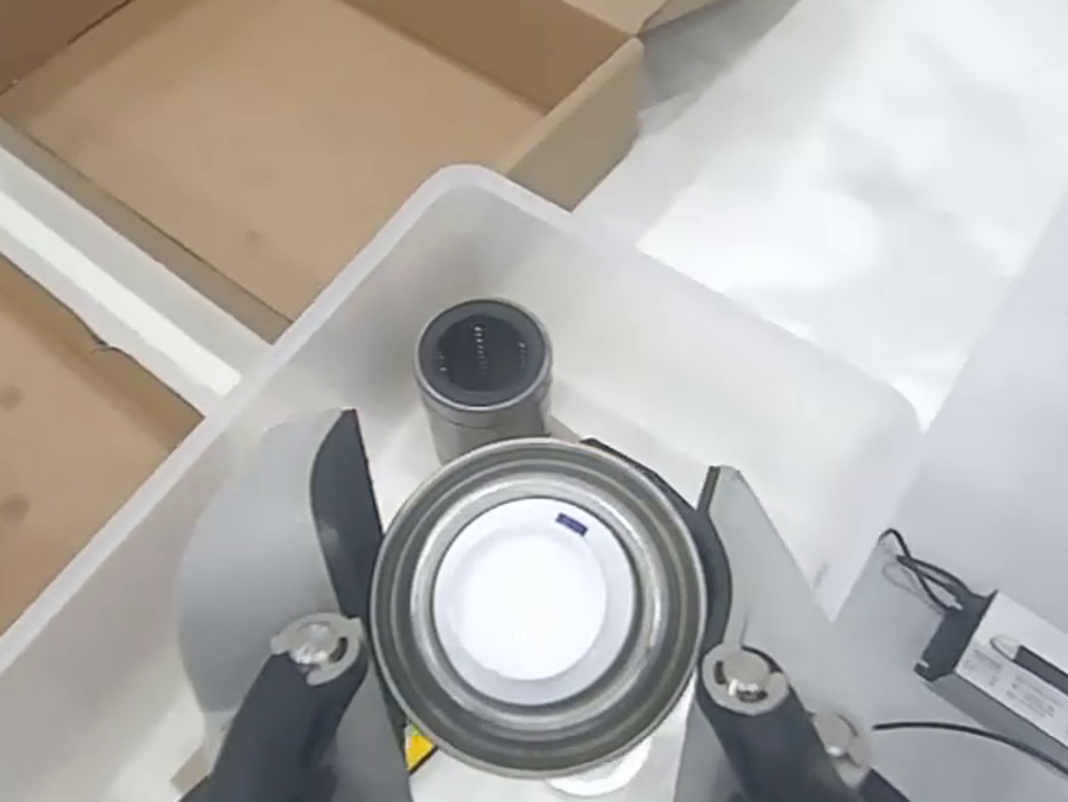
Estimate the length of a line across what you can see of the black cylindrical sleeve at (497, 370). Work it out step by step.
Real size ~ 4.9 cm
Endpoints: (419, 390), (551, 357)
Size in pixels = sqrt((551 - 419)**2 + (390 - 357)**2) = 136 px
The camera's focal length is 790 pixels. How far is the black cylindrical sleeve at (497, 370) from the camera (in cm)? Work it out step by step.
Distance = focal length * real size / size in pixels = 790 * 4.9 / 136 = 28.5 cm
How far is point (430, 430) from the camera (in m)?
0.323
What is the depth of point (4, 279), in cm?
35.5
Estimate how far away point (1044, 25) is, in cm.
46.6
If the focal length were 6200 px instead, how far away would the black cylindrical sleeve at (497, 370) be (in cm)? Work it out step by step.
Distance = focal length * real size / size in pixels = 6200 * 4.9 / 136 = 223.4 cm
